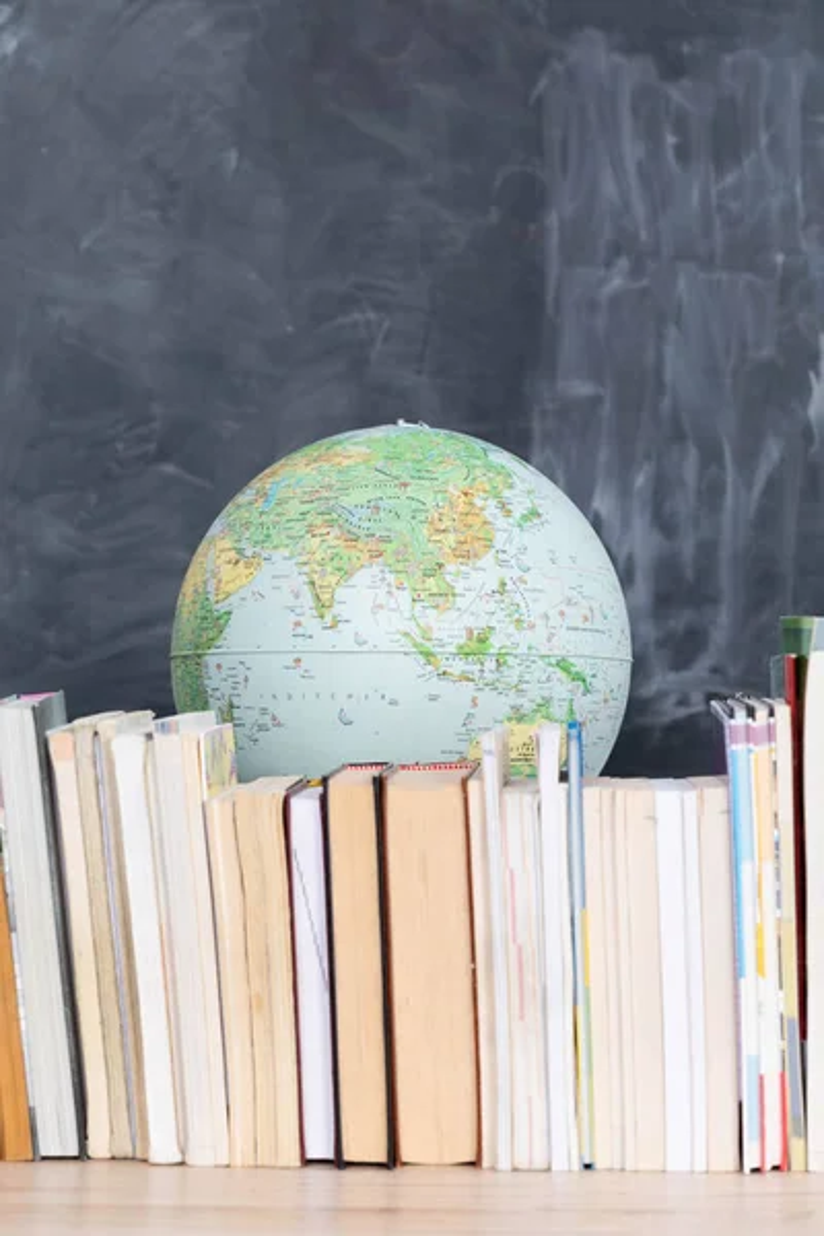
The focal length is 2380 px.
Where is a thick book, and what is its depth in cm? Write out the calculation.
Location: (194, 925)
Opposite edges: (186, 715), (202, 1164)
Span in the image = √((202 − 186)² + (1164 − 715)²) = 449 px
True span ≈ 23.7 cm
Depth = focal length × true span / span in the image = 2380 × 23.7 / 449 = 125.6 cm
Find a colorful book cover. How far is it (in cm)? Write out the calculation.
Location: (742, 928)
Opposite edges: (734, 701), (754, 1171)
Span in the image = √((754 − 734)² + (1171 − 701)²) = 470 px
True span ≈ 24.1 cm
Depth = focal length × true span / span in the image = 2380 × 24.1 / 470 = 122.0 cm
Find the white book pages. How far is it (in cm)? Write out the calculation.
Location: (497, 932)
Opposite edges: (493, 730), (505, 1171)
Span in the image = √((505 − 493)² + (1171 − 730)²) = 441 px
True span ≈ 22.8 cm
Depth = focal length × true span / span in the image = 2380 × 22.8 / 441 = 123.0 cm
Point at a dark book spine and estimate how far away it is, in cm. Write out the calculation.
Location: (386, 965)
Opposite edges: (382, 775), (390, 1166)
Span in the image = √((390 − 382)² + (1166 − 775)²) = 391 px
True span ≈ 20.4 cm
Depth = focal length × true span / span in the image = 2380 × 20.4 / 391 = 124.2 cm
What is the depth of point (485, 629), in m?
1.45
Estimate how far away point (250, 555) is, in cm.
149.6
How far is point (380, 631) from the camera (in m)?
1.45
